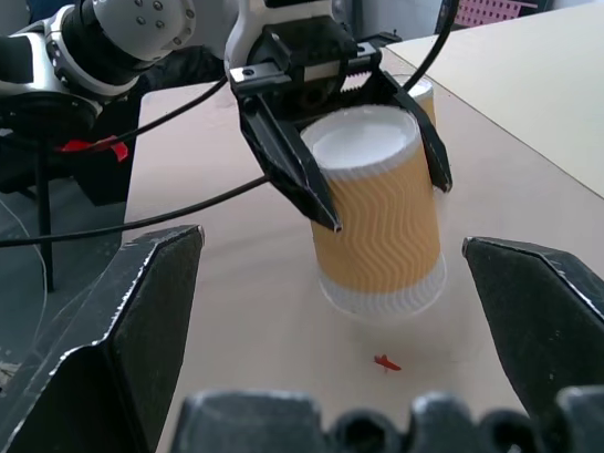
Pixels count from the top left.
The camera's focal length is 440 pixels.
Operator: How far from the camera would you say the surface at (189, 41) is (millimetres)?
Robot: ~291 mm
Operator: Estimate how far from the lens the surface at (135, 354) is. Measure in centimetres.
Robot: ~6.3 cm
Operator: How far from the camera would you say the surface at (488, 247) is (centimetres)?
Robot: ~9.4 cm
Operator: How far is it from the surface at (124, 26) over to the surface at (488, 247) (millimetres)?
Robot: ~278 mm
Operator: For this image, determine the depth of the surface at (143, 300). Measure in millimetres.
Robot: ~66 mm
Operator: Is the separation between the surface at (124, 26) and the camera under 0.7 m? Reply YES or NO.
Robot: YES
